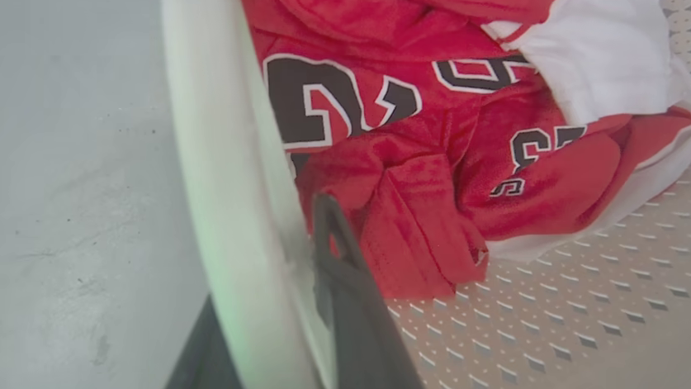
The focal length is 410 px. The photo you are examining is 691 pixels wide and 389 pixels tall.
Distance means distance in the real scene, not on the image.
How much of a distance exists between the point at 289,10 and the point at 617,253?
0.21 m

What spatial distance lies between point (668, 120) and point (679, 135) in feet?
0.05

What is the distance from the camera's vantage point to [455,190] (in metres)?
0.23

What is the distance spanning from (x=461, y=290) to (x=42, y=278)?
237 mm

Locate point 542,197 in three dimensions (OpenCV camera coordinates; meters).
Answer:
(0.107, 0.002, 0.231)

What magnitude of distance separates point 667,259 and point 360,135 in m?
0.17

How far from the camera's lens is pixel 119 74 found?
0.21 meters

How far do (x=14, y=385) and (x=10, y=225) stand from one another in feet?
0.33

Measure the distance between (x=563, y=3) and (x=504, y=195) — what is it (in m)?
0.10

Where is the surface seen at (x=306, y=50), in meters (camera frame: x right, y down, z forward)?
(-0.019, -0.072, 0.198)

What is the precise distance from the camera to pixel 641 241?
0.23 meters

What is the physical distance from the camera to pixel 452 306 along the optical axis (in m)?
0.22

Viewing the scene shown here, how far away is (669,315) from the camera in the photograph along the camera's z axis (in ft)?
0.62

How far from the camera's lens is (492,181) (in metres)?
0.23

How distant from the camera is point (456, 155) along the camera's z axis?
228 mm

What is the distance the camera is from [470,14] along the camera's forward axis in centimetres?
19.8

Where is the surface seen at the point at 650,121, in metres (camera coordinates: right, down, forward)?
(0.172, -0.041, 0.239)

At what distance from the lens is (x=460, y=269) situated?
0.23m
